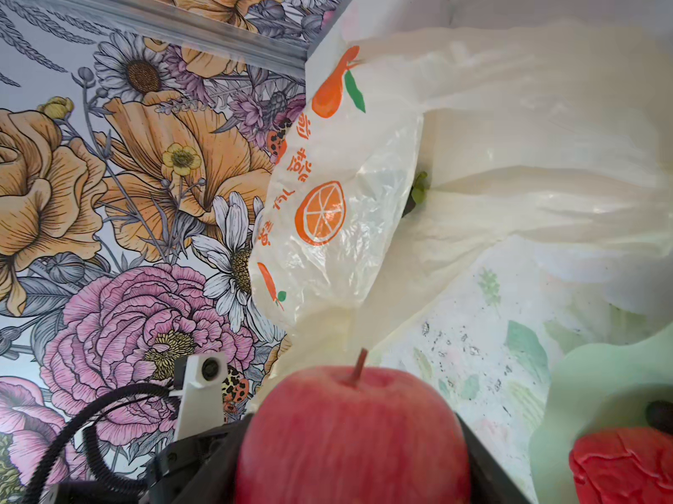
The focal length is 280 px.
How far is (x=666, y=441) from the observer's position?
0.133 metres

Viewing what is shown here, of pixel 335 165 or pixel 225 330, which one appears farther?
pixel 225 330

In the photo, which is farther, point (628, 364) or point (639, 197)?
point (639, 197)

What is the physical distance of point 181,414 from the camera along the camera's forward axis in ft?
0.885

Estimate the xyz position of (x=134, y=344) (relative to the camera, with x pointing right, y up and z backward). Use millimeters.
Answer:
(-396, -172, -572)

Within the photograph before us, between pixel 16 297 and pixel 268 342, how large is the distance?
0.438m

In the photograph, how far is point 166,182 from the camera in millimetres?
587

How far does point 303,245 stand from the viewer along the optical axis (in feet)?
0.929

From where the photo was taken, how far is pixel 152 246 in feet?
1.901

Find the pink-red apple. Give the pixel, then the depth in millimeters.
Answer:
[349, 436], 59 millimeters

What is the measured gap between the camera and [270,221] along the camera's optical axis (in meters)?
0.308

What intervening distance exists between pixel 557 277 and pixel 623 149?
9.2 cm

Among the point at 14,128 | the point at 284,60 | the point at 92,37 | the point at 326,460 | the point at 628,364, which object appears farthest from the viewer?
the point at 284,60

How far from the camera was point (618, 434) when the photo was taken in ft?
0.475

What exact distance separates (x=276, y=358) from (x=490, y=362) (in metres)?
0.550

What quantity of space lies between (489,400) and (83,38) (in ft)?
2.626

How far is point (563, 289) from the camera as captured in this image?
215 mm

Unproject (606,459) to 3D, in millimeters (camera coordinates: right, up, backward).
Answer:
(147, -106, -140)
